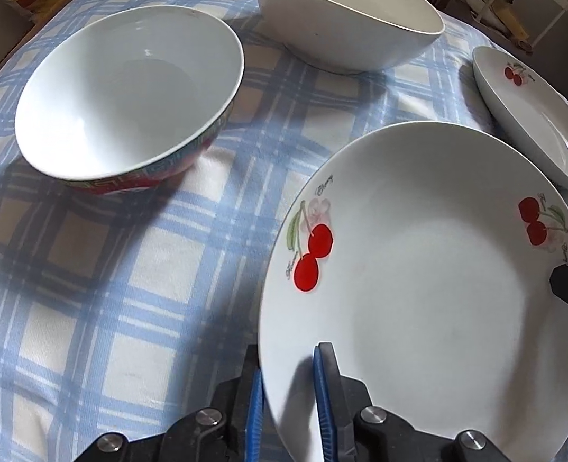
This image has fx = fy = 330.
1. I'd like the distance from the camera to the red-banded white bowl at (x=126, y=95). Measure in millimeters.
approx. 160 millimetres
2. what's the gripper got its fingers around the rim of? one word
Plate
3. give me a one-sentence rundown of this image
Black gripper fingers straddle the edge of a white dish with red cherries, with two bowls and another similar dish nearby on a checked cloth.
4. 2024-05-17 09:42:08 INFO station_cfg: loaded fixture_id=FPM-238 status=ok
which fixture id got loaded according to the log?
Fixture FPM-238
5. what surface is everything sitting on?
A blue and white checked tablecloth
